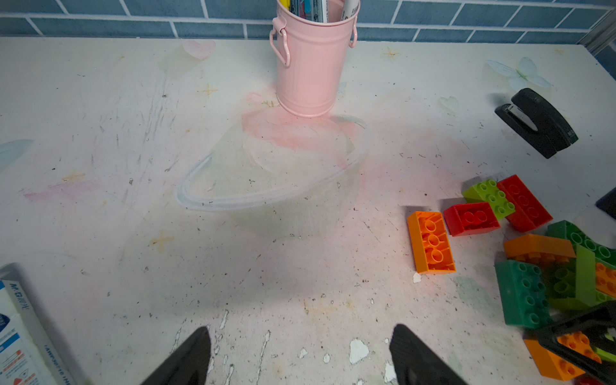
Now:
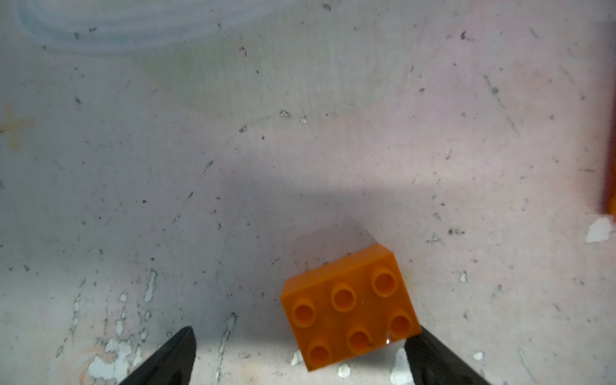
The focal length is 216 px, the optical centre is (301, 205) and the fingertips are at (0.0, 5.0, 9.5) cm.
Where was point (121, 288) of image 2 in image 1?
[207, 322]
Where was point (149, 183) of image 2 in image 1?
[229, 265]
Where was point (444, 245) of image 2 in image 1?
[362, 287]
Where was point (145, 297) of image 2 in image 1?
[220, 326]
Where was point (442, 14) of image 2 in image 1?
[346, 202]
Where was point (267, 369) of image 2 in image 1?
[286, 362]
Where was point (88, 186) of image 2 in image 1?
[197, 267]
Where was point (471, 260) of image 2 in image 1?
[374, 293]
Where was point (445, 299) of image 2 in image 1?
[367, 312]
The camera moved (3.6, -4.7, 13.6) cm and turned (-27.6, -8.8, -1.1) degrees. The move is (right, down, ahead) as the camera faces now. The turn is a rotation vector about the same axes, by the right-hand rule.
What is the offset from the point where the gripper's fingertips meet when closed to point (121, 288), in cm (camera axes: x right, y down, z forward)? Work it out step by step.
Match in image 1: (207, 322)
Lens distortion: small
With the camera's turn undone = (207, 322) rotated by (27.6, 8.8, 1.1) degrees = (252, 204)
Parallax in x = 252 - 121 = 131 px
Pixels from centre = 252 - 301 = -49 px
Depth = (focal length * move right - pixels from centre * move ahead) / parallax = (216 * 3.6 - (-49) * 13.6) / 131 = (777.6 - (-666.4)) / 131 = 1444 / 131 = 11.0 cm
Right of the camera ≈ -9.1 cm
Down from the camera ≈ 3.9 cm
Offset = (right, down, depth) - fingertips = (-9.1, 3.9, 11.0) - (0.0, 5.0, 9.5) = (-9.1, -1.1, 1.5) cm
If I closed now, would that point be between the fingertips? no
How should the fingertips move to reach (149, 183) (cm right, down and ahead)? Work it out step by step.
Match in image 1: (229, 265)
Lens distortion: small
With the camera's turn undone = (229, 265) rotated by (27.6, 8.8, 1.1) degrees = (265, 157)
Parallax in x = 265 - 149 = 116 px
Pixels from centre = 265 - 301 = -36 px
Depth = (focal length * move right - pixels from centre * move ahead) / parallax = (216 * 3.6 - (-36) * 13.6) / 116 = (777.6 - (-489.6)) / 116 = 1267.2 / 116 = 10.9 cm
Right of the camera = (x - centre x) * depth / focal length = (149 - 301) * 10.9 / 216 = -7.7 cm
Down from the camera = (y - centre y) * depth / focal length = (183 - 205) * 10.9 / 216 = -1.1 cm
Offset = (right, down, depth) - fingertips = (-7.7, -1.1, 10.9) - (0.0, 5.0, 9.5) = (-7.7, -6.1, 1.4) cm
If I closed now, would that point be between the fingertips? no
